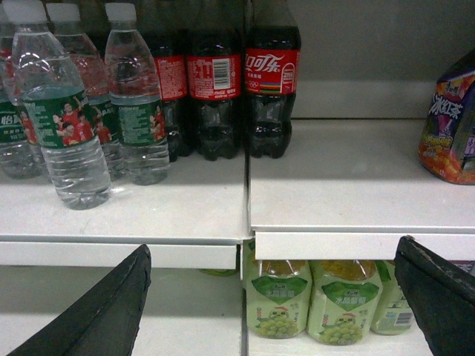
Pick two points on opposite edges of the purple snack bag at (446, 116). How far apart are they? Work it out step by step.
Physical span ≈ 14.5 cm
Edge pixels: (446, 71), (446, 181)
Span in pixels = 181 - 71 = 110 px
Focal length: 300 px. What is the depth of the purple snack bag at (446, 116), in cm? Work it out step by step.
Distance from the camera = focal length * physical span / span in pixels = 300 * 14.5 / 110 = 39.5 cm
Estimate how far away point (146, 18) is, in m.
0.406
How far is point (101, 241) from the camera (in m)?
0.333
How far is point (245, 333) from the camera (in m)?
0.491
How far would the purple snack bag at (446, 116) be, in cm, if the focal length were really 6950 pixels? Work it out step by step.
Distance from the camera = focal length * physical span / span in pixels = 6950 * 14.5 / 110 = 916.1 cm
